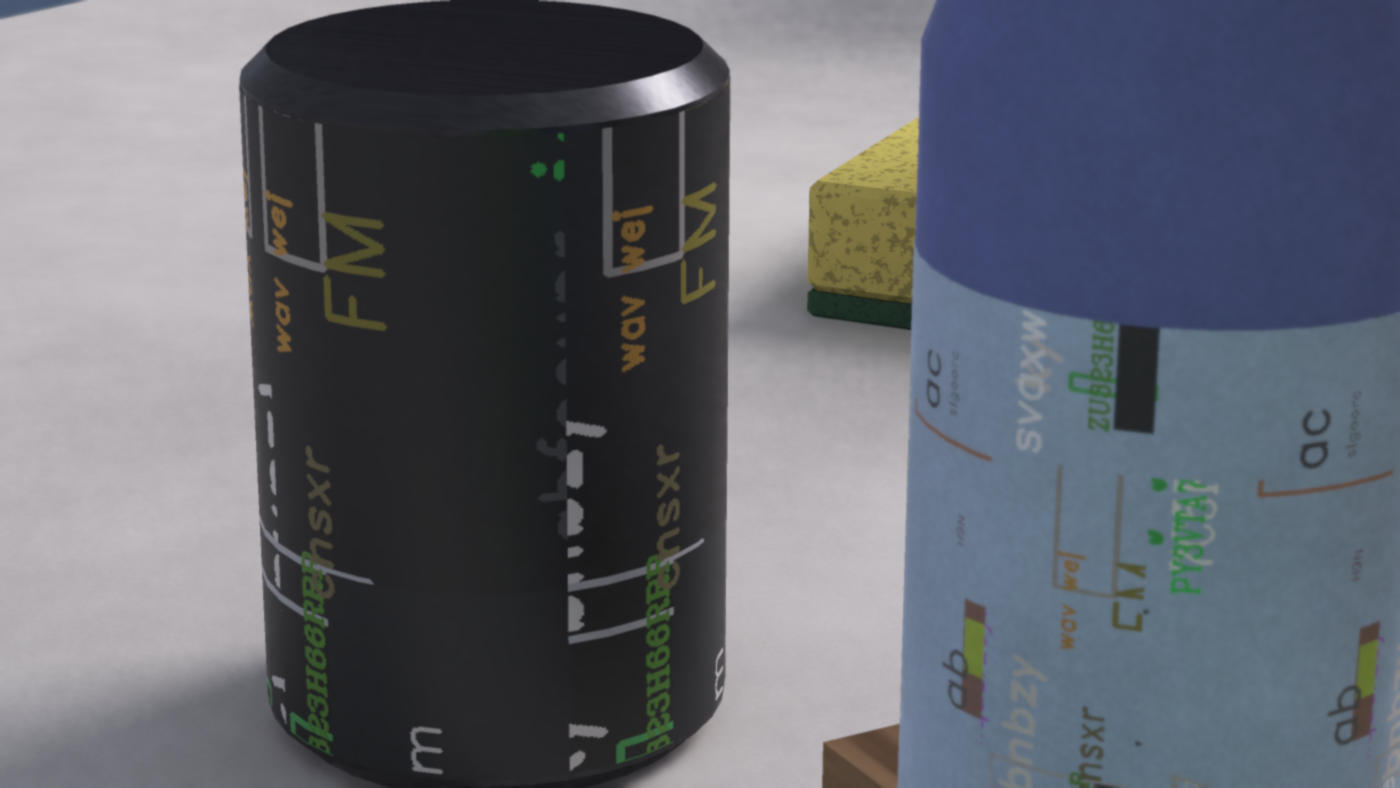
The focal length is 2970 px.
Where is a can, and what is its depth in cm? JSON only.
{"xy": [490, 387], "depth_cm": 42.8}
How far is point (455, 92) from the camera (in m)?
0.419
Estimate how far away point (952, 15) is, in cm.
31.4
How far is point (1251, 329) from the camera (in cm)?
30.2
